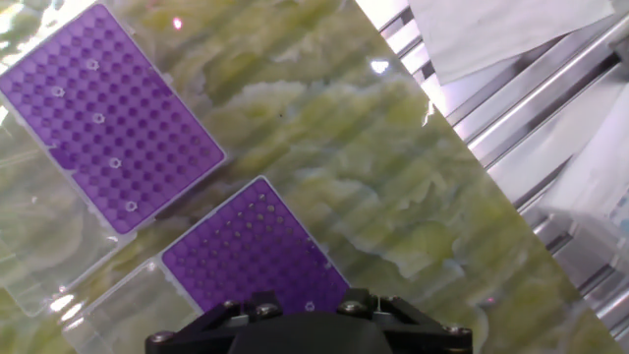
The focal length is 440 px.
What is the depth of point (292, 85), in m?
0.32
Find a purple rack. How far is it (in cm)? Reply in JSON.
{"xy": [112, 123], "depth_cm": 26.8}
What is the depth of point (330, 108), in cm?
31.9
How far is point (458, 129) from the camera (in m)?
0.33
